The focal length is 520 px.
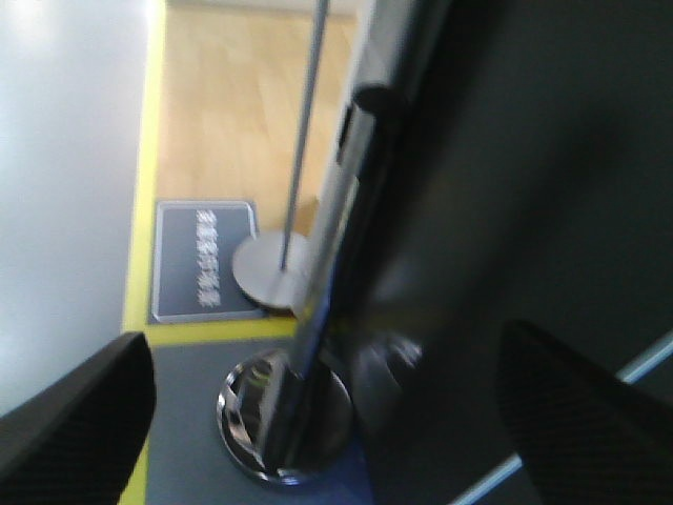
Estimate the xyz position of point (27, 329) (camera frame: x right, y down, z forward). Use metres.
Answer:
(-0.714, 0.244, 1.271)

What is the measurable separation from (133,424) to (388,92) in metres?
0.569

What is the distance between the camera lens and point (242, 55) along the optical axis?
2.296m

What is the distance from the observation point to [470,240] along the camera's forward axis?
0.709 metres

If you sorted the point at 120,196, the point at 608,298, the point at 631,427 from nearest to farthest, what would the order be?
the point at 631,427 < the point at 608,298 < the point at 120,196

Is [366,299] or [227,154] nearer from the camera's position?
[366,299]

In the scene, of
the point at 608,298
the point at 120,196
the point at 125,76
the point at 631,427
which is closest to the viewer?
the point at 631,427

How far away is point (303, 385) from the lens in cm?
104.7

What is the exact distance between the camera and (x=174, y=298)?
1.389 metres

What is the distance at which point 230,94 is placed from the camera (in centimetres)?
207.6

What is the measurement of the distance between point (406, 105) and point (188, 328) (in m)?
0.927

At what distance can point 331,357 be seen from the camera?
1.348 meters

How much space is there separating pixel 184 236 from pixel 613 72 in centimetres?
126.7

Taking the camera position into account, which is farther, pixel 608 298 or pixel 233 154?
pixel 233 154

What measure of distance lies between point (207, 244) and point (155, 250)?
14.6 centimetres

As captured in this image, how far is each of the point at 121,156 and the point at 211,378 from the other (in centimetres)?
86.3

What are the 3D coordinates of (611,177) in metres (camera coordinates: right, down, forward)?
(0.261, -0.047, 0.474)

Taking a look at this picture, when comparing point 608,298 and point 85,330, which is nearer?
point 608,298

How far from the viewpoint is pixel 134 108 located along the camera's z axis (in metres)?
1.912

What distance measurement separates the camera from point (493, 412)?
65.8cm

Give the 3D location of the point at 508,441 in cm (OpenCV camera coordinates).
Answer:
(22.1, 25.3, 62.6)

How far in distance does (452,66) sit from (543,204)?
285 millimetres

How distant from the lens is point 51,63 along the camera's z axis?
202.8 cm
